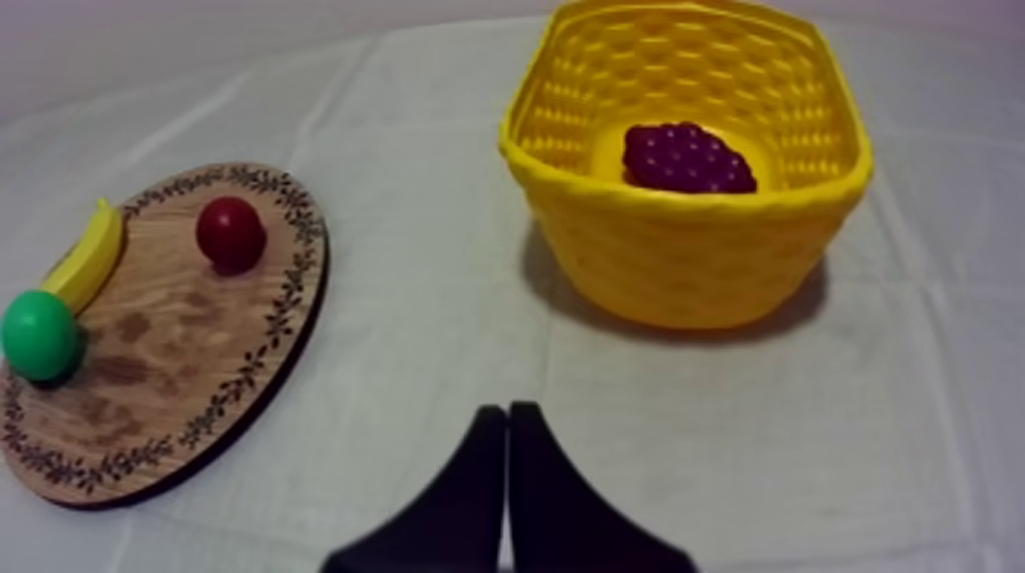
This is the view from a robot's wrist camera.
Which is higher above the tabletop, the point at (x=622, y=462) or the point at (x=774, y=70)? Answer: The point at (x=774, y=70)
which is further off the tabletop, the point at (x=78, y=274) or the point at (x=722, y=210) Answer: The point at (x=722, y=210)
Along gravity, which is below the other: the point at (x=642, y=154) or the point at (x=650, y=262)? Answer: The point at (x=642, y=154)
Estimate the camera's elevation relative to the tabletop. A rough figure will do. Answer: 262 mm
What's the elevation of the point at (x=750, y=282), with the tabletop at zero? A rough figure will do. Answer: 51 mm
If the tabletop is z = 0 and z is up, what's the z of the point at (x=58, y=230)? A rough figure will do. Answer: 0 mm
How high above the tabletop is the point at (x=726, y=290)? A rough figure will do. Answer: 46 mm
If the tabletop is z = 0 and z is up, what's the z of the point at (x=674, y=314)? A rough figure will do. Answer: 22 mm
